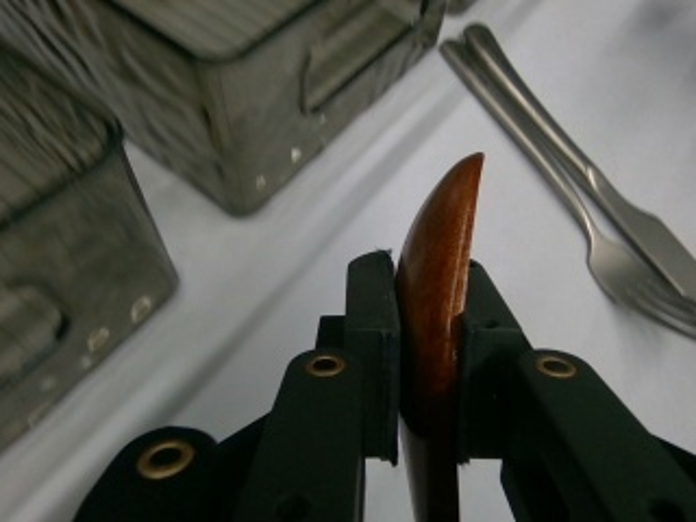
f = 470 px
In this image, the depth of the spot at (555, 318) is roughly 18.4 cm.
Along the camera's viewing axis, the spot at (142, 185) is 19.4 cm out.
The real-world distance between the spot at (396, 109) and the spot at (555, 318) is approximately 11.9 cm.
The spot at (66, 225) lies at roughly 11.0 cm from the camera.
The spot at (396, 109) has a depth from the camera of 22.5 cm.
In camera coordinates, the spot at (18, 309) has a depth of 11.4 cm.
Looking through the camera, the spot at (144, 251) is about 14.2 cm away.
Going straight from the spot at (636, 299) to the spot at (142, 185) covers 20.6 cm.
